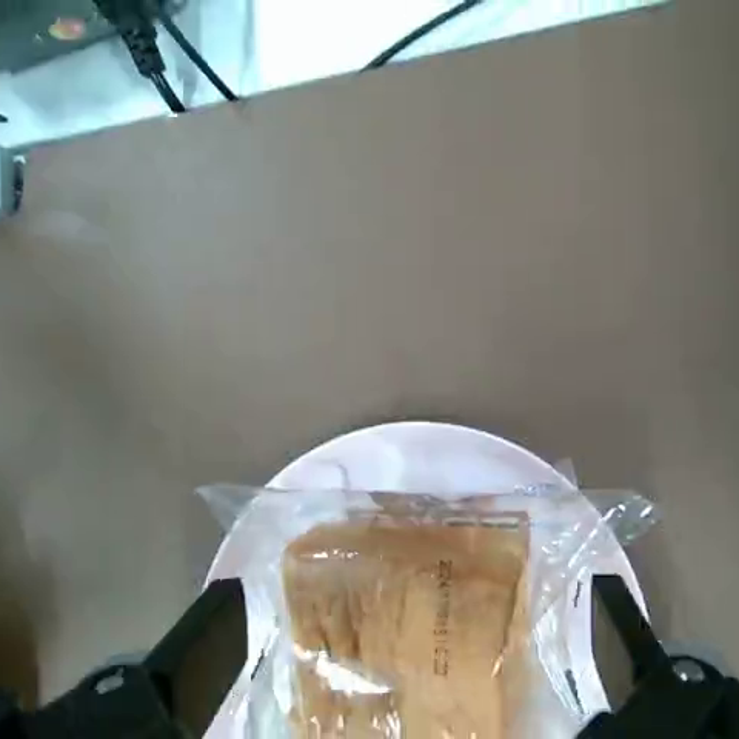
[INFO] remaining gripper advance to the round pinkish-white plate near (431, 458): 10.4 centimeters.
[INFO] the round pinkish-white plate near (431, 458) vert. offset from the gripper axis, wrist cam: 0.6 centimeters up.
